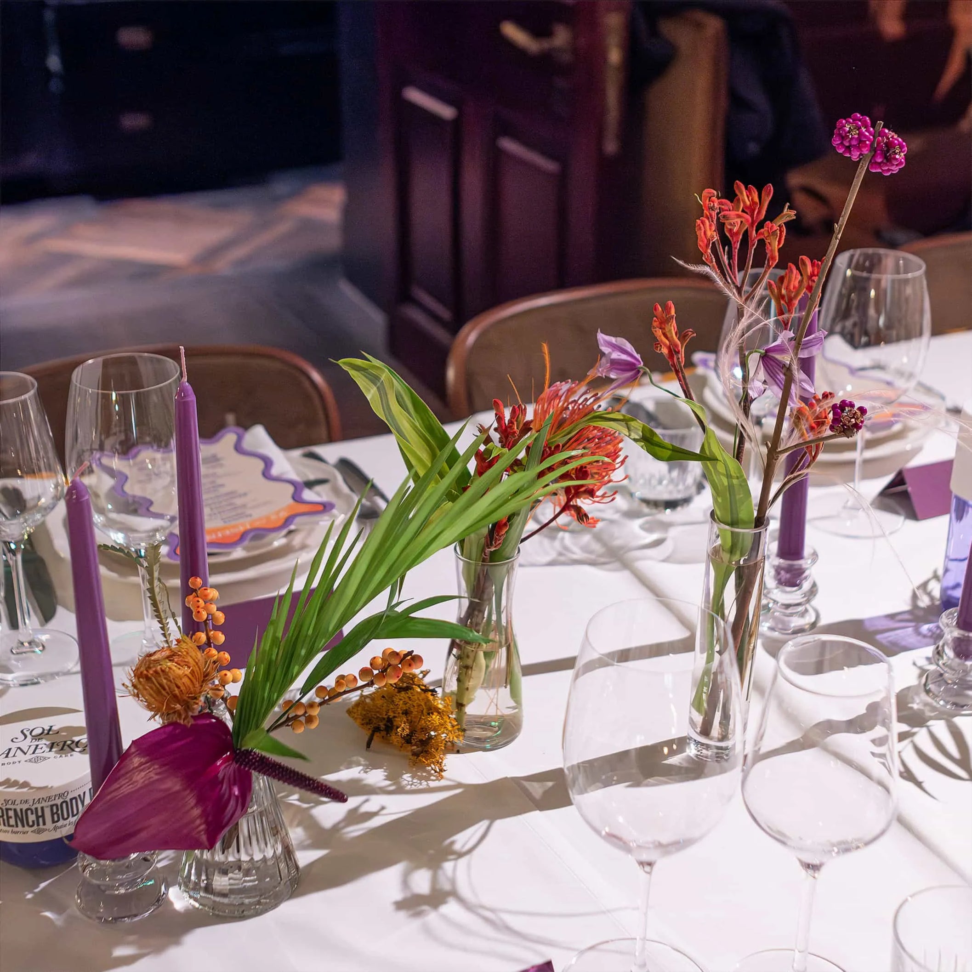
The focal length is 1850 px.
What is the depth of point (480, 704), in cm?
131.1
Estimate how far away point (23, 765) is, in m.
1.200
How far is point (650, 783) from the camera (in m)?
1.083
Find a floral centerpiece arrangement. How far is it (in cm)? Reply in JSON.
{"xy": [303, 628], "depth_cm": 113.2}
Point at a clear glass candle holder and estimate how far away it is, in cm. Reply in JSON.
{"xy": [789, 594], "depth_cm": 148.4}
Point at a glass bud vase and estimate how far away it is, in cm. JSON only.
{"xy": [487, 662], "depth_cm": 129.4}
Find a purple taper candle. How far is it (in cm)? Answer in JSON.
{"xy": [93, 639], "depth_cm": 113.4}
